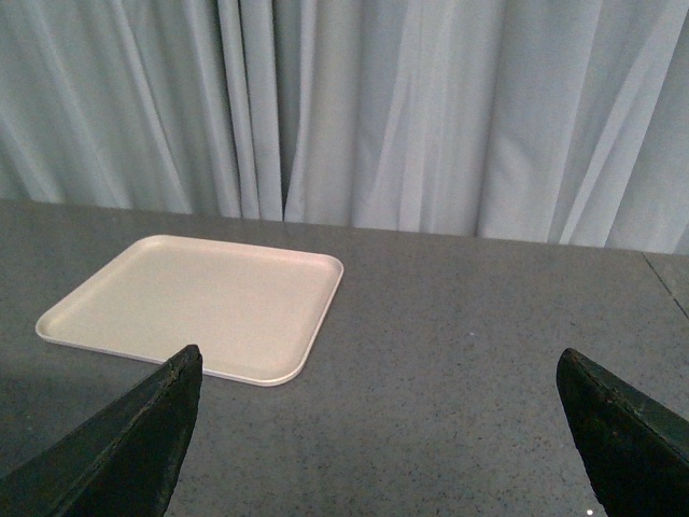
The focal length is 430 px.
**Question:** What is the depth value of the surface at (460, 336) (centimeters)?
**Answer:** The surface at (460, 336) sits about 46.0 cm away.

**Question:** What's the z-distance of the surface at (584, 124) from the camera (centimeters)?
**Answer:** Close to 50.0 cm.

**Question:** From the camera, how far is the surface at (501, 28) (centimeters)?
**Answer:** About 49.0 cm.

